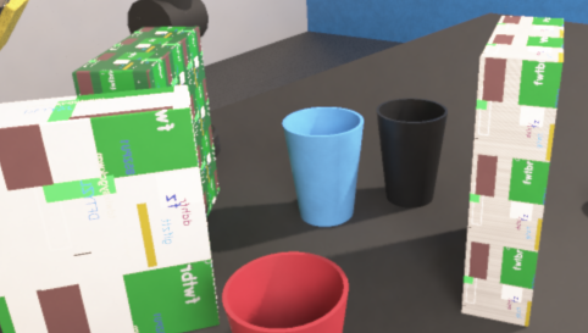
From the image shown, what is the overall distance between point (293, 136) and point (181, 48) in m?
0.14

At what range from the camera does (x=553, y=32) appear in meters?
0.43

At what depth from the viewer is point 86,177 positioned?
16.31 inches

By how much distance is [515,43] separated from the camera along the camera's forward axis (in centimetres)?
40.5

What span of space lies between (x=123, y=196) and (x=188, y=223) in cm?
5.1

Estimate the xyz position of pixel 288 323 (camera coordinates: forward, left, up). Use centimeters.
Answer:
(43.6, 0.3, -11.8)

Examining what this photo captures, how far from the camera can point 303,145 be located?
0.57 meters

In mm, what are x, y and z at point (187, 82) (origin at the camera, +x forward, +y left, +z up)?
(574, 105, 85)

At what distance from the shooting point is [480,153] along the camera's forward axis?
0.41 m

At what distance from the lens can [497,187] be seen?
41.5 cm

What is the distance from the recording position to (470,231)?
1.445 ft

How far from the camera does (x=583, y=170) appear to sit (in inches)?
27.27

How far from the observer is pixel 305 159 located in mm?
578

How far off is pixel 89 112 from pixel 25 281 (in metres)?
0.13

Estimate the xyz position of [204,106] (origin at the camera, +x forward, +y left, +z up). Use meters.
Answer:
(0.639, 0.098, 0.067)
